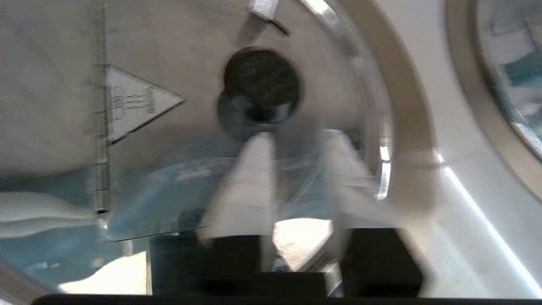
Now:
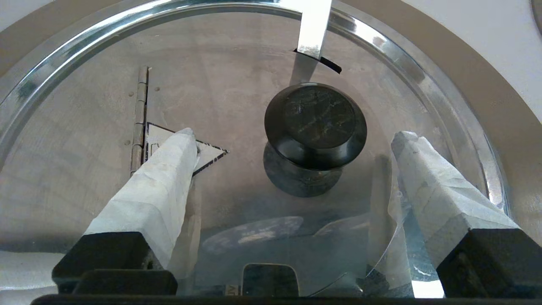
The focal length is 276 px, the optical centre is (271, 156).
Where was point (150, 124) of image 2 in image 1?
[112, 66]
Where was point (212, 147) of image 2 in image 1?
[174, 94]
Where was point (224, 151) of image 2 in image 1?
[185, 99]
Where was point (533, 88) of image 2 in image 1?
[427, 69]
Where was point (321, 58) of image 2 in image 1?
[273, 20]
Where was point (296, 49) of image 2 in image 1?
[250, 7]
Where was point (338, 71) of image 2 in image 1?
[286, 34]
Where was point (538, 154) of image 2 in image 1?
[419, 120]
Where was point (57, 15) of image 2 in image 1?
out of view
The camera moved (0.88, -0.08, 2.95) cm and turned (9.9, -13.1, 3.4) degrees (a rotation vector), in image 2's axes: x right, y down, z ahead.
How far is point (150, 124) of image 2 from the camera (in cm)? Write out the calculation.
Match in image 1: (112, 66)
Lens distortion: small
Corrected for the turn = (112, 66) rotated by (-9.9, 13.1, -3.4) degrees = (188, 129)
Shift in x = 188 - 150 = 38 px
Pixels from centre = 188 - 271 = -83 px
Depth = (focal length * move right - pixels from centre * move ahead) / shift = (276 * 0.88 - (-83) * 2.95) / 38 = (242.88 - (-244.85)) / 38 = 487.73 / 38 = 12.8 cm
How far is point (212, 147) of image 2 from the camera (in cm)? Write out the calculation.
Match in image 1: (174, 94)
Lens distortion: small
Corrected for the turn = (174, 94) rotated by (-9.9, 13.1, -3.4) degrees = (240, 148)
Shift in x = 240 - 212 = 28 px
Pixels from centre = 240 - 271 = -31 px
Depth = (focal length * move right - pixels from centre * move ahead) / shift = (276 * 0.88 - (-31) * 2.95) / 28 = (242.88 - (-91.45)) / 28 = 334.33 / 28 = 11.9 cm
